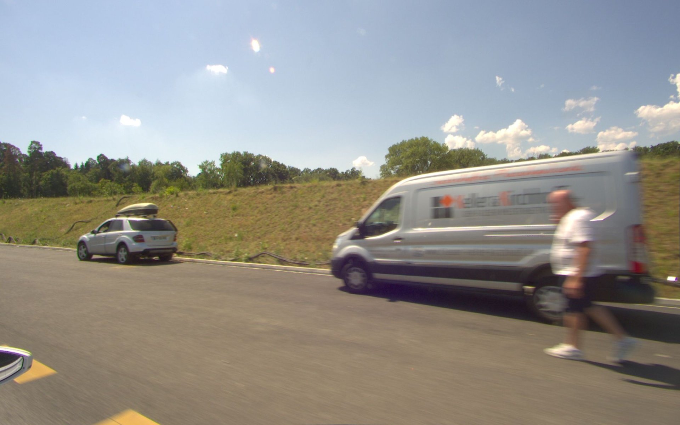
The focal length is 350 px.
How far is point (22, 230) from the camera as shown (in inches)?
1155

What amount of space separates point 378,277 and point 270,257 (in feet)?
23.5

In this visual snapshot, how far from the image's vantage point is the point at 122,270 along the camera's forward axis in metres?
11.2

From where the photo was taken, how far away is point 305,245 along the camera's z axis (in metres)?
13.6

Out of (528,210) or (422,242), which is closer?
(528,210)

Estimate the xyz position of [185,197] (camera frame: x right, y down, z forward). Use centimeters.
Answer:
(-1044, -142, 2348)

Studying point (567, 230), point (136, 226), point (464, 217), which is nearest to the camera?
point (567, 230)

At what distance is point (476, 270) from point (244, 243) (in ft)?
37.9

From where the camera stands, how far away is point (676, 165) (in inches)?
422

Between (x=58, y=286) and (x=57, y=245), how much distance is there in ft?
56.3

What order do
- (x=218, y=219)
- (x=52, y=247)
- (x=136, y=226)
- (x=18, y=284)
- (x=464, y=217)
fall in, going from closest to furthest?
1. (x=464, y=217)
2. (x=18, y=284)
3. (x=136, y=226)
4. (x=218, y=219)
5. (x=52, y=247)

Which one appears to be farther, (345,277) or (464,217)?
(345,277)

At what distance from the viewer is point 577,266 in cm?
375

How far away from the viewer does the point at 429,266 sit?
642 cm

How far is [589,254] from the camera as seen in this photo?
3.53 meters

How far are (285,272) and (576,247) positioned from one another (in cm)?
842

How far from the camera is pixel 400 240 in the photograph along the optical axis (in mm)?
6807

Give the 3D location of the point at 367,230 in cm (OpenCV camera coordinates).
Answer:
(58, 23, 755)

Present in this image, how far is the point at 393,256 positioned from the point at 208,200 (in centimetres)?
1735

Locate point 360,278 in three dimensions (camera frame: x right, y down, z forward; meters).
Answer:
(0.44, 1.24, 7.47)

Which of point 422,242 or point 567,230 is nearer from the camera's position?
point 567,230

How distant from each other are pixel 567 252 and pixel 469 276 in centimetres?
226

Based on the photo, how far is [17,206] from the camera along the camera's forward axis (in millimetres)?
37712
